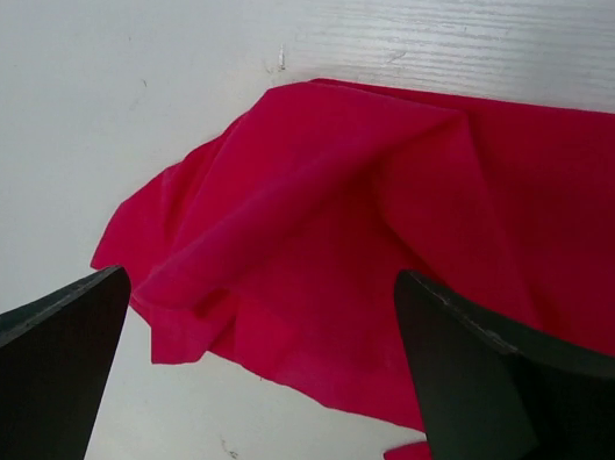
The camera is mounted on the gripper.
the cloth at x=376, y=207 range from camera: 8.8 inches.
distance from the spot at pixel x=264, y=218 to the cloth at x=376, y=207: 2.2 inches.
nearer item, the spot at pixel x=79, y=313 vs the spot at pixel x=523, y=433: The spot at pixel x=523, y=433.
